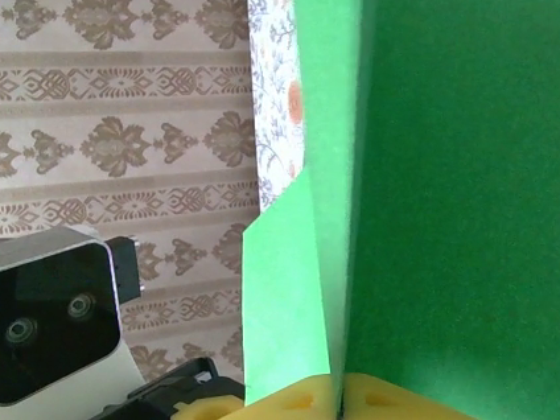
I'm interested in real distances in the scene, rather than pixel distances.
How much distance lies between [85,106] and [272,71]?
8.67 inches

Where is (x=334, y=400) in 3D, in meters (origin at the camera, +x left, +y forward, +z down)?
(-0.008, 0.078, 0.029)

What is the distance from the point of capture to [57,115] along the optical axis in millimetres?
588

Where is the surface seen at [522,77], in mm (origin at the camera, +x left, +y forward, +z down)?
(-52, 105, -29)

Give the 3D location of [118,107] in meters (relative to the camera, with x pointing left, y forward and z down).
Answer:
(0.183, 0.605, -0.117)

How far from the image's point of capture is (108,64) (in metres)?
0.592

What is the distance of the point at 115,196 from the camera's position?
625mm

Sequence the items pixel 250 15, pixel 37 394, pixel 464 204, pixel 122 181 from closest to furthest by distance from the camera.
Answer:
pixel 464 204 < pixel 37 394 < pixel 250 15 < pixel 122 181

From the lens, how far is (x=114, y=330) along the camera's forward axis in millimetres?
181

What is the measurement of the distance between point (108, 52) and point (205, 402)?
1.671 feet

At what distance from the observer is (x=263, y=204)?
62.0 centimetres

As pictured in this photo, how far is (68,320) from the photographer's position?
0.168 metres

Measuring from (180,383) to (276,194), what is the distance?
394 millimetres

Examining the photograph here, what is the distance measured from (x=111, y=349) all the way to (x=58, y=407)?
0.023 m

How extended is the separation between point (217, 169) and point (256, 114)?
0.307 ft

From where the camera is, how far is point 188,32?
0.608m

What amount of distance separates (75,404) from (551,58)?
0.172 meters

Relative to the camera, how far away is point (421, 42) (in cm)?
10.6

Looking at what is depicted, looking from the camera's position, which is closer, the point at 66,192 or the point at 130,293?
the point at 130,293

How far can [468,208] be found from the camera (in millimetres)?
104

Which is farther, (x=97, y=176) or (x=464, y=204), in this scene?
(x=97, y=176)

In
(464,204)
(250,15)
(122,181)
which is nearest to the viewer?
(464,204)

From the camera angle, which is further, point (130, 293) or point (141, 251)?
point (141, 251)
